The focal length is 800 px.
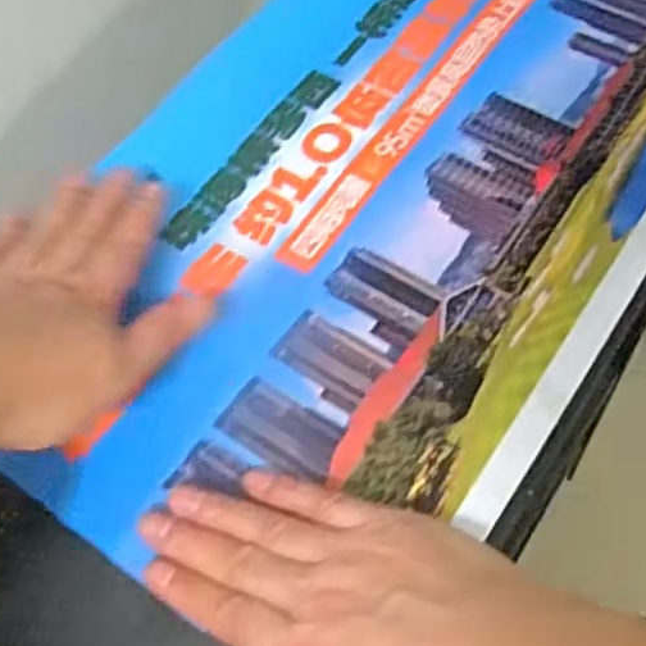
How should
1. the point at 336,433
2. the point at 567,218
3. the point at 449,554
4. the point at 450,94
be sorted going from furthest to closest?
the point at 450,94, the point at 567,218, the point at 336,433, the point at 449,554

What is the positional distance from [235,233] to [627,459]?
3.982 ft

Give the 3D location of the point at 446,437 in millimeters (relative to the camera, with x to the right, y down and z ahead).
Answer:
(58, 54, 373)

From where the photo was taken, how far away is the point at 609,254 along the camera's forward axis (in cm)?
40.8

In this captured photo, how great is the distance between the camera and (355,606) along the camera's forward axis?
0.31 meters

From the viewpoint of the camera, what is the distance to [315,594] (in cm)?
32.1

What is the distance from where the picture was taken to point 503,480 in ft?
1.19

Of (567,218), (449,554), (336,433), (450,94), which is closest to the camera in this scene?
(449,554)

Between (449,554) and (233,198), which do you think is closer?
(449,554)

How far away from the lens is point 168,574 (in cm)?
34.6

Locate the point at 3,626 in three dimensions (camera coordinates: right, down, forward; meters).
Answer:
(-0.301, 0.286, 0.782)

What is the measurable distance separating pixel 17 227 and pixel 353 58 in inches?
8.77

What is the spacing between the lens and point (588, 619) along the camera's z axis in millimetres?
291

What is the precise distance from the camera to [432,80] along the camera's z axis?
1.563ft

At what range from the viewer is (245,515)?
354 mm

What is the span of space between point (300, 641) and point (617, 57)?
14.61 inches

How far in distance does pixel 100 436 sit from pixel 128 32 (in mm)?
577

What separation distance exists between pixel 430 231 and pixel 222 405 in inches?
5.62

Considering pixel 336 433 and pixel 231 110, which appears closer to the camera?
pixel 336 433

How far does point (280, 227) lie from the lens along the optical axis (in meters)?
0.44

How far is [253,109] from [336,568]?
28.3cm

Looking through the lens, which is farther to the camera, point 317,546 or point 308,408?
point 308,408

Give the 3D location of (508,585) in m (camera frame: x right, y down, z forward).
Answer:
(0.073, 0.103, 0.311)
